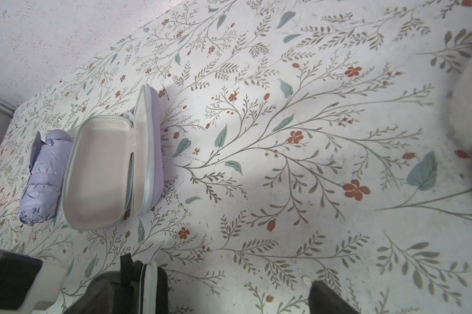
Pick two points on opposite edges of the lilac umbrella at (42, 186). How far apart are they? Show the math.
True size: about 17.1 cm
Edge pixels: (34, 224), (56, 129)
Size in the image = sqrt((56 - 34)^2 + (224 - 129)^2) = 98 px
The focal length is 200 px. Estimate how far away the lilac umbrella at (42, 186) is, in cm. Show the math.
Distance = focal length * true size / size in the image = 200 * 17.1 / 98 = 34.9 cm
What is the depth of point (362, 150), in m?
0.193
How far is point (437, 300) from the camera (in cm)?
14.2
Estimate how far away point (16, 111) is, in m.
0.671
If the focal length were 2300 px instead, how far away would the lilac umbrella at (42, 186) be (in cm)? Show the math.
Distance = focal length * true size / size in the image = 2300 * 17.1 / 98 = 401.3 cm
